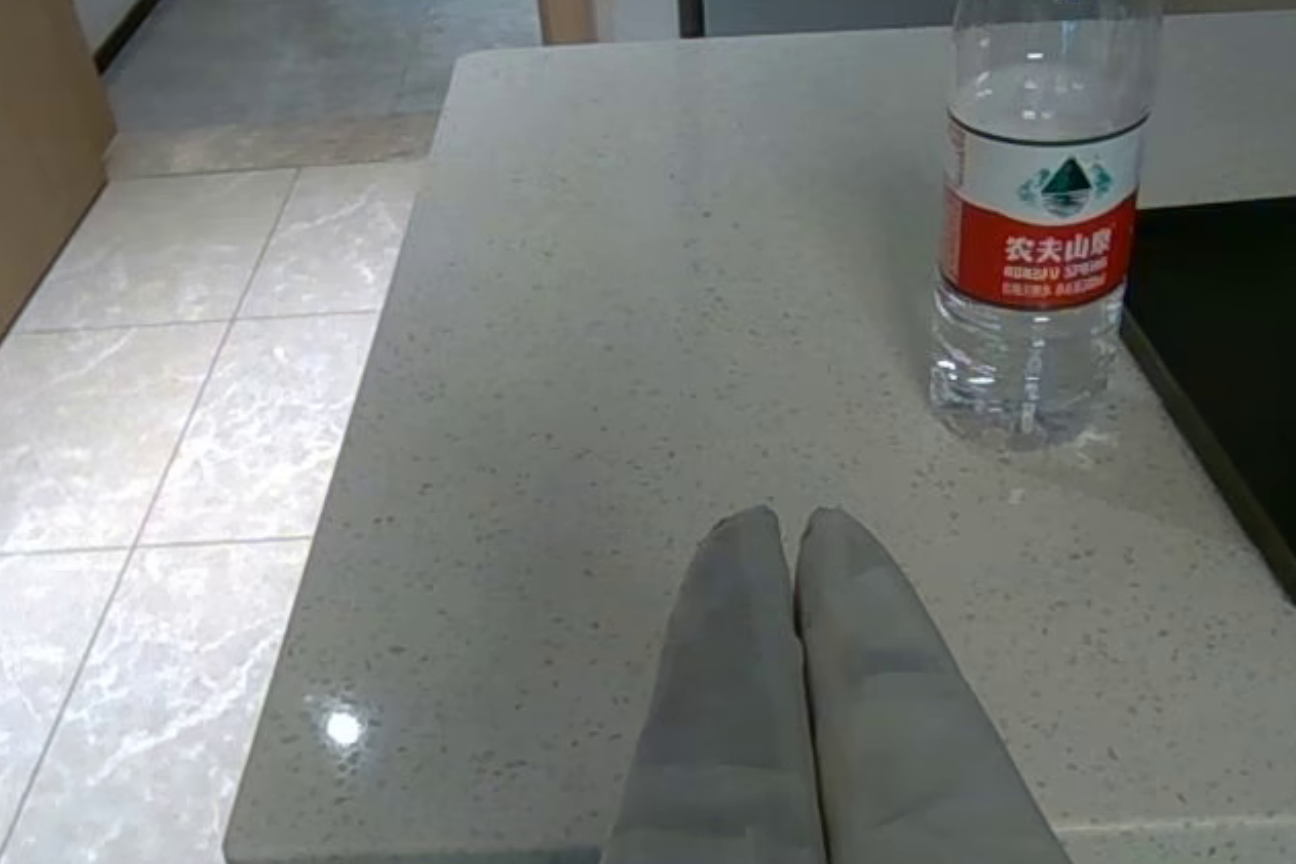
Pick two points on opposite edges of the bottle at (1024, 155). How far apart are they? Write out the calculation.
Physical size ≈ 6.0 cm
Endpoints: (949, 151), (1138, 163)
Size in pixels = √((1138 − 949)² + (163 − 151)²) = 189 px
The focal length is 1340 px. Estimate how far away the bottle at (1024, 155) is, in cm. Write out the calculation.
Distance from the camera = focal length × physical size ÷ size in pixels = 1340 × 6.0 ÷ 189 = 42.5 cm
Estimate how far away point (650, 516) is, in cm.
48.4
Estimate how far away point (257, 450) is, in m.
2.173
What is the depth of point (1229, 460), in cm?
46.6
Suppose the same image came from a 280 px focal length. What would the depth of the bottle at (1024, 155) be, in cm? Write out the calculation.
Distance from the camera = focal length × physical size ÷ size in pixels = 280 × 6.0 ÷ 189 = 8.9 cm
